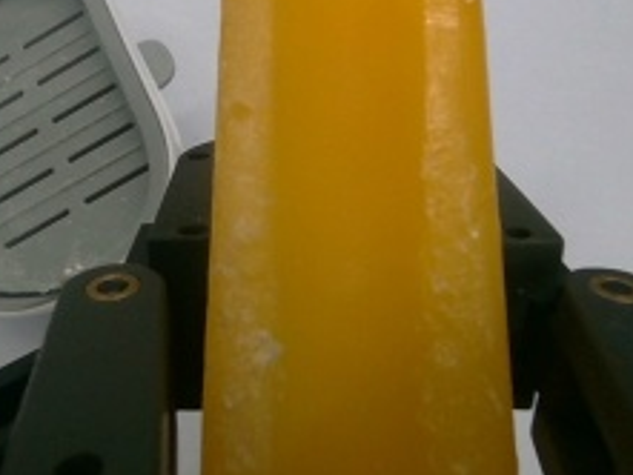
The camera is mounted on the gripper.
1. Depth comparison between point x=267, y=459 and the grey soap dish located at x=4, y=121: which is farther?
The grey soap dish located at x=4, y=121.
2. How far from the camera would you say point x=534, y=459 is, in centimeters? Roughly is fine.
About 22 centimeters.
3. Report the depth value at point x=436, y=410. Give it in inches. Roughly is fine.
About 3 inches.
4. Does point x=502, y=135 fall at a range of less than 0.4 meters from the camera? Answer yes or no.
Yes.
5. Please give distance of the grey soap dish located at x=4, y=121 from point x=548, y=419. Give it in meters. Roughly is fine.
About 0.20 meters.
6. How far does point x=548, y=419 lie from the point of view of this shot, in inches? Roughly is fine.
About 3 inches.
